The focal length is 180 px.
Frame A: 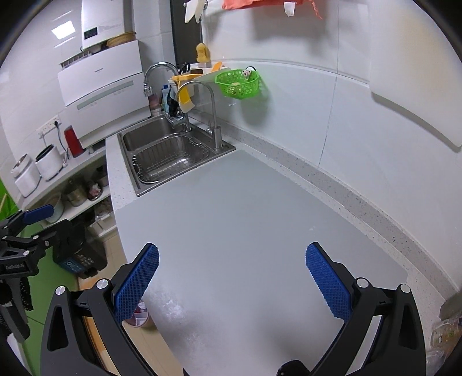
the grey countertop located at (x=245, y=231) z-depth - 40.4 centimeters
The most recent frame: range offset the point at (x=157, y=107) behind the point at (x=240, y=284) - 75.7 centimeters
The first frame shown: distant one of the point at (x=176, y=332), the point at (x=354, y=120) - the point at (x=354, y=120)
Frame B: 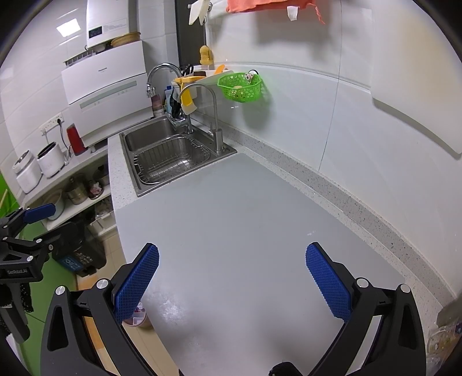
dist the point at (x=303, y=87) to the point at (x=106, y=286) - 51.3 centimeters
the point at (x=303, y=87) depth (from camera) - 37.3 centimeters
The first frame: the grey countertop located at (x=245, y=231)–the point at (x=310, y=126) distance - 32.5 centimeters
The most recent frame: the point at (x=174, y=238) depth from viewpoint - 40.1 centimeters
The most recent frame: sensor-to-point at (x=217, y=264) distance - 35.4 centimeters
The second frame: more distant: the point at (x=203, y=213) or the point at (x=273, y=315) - the point at (x=203, y=213)
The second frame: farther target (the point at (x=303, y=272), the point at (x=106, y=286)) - the point at (x=303, y=272)
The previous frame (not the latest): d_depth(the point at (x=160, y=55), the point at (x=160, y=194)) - 39.9 centimeters
